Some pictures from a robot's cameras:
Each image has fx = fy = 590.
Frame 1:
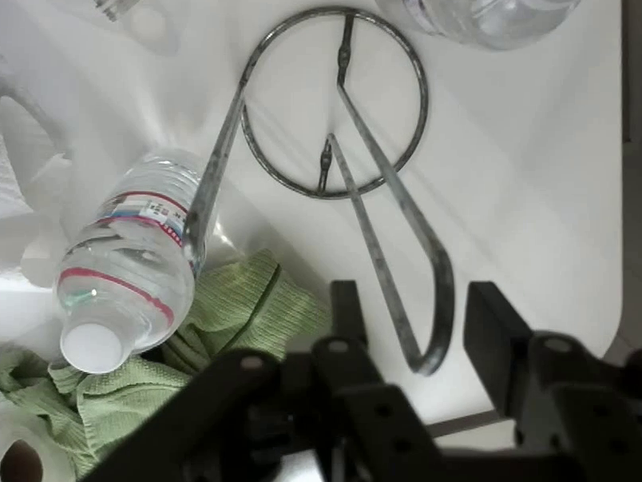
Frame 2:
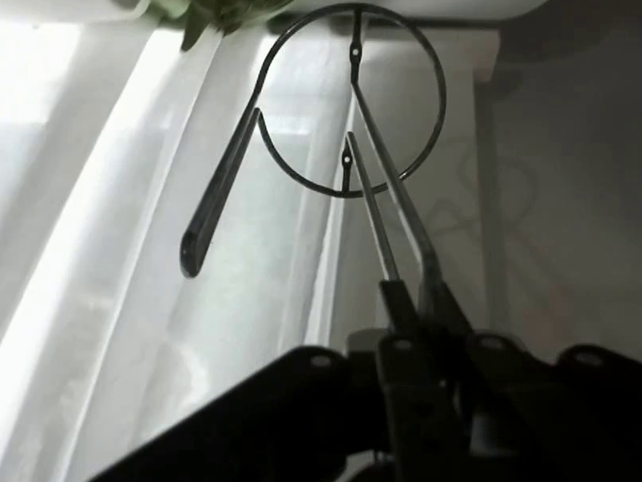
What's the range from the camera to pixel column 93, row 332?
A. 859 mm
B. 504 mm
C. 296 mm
B

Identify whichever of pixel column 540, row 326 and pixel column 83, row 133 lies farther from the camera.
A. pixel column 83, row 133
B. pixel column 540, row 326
A

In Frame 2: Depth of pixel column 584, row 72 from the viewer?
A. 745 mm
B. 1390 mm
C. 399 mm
A

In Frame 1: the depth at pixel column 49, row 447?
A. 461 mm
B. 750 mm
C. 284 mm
A

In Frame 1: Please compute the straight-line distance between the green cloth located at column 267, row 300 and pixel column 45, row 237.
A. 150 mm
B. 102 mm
A

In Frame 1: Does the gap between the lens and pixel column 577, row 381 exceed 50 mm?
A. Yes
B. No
A

